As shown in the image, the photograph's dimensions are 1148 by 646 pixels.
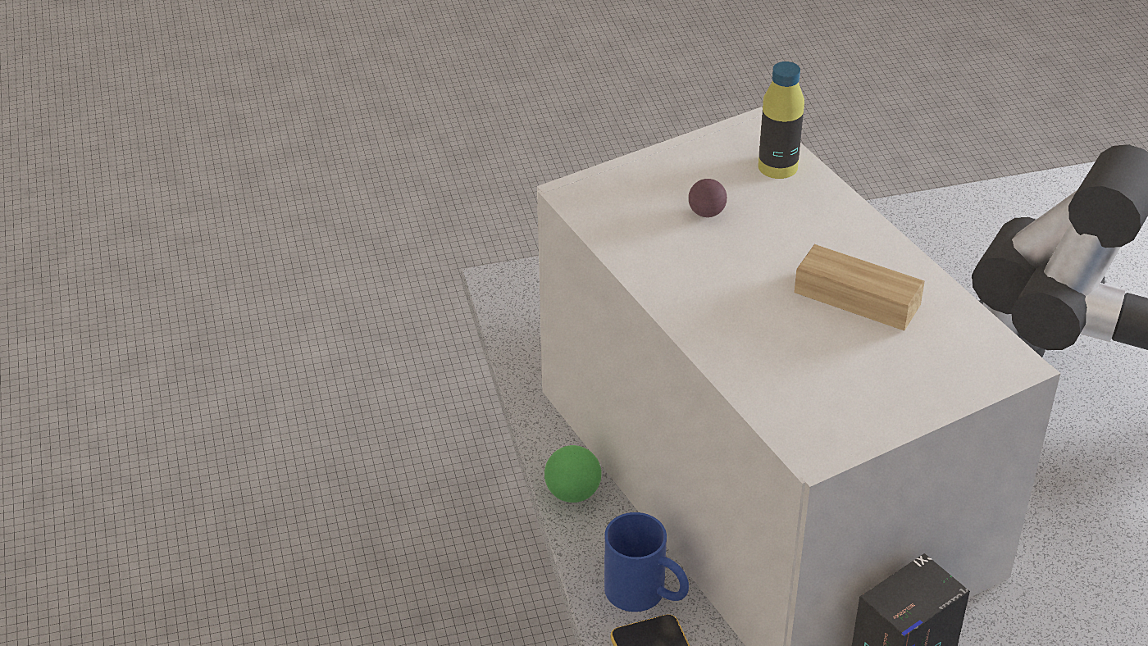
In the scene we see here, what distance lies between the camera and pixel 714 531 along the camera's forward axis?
6.195 ft

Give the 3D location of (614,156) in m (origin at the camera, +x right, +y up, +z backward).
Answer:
(0.088, 0.360, -3.844)

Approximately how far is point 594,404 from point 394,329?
4.656 ft

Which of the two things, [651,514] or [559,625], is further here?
[559,625]

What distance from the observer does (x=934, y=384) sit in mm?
1765

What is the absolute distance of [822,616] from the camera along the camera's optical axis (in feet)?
5.979

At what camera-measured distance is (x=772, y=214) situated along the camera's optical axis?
1.966 meters

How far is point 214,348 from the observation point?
3.402 meters

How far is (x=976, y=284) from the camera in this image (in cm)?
217.6

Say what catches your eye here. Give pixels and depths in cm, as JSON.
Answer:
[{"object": "mug", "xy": [642, 570], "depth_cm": 191.0}, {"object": "bottle", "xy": [781, 123], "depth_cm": 196.1}]

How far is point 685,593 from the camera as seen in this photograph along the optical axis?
1.918m

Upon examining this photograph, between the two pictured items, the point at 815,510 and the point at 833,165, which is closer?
the point at 815,510

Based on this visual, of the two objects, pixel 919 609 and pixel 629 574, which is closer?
pixel 919 609

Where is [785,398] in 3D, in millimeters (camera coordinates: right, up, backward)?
(209, -75, -1751)

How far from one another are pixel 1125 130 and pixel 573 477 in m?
2.310

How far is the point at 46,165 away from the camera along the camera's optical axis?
3835 mm

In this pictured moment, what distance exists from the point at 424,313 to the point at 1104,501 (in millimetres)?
1686

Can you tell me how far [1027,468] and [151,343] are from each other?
6.638 feet
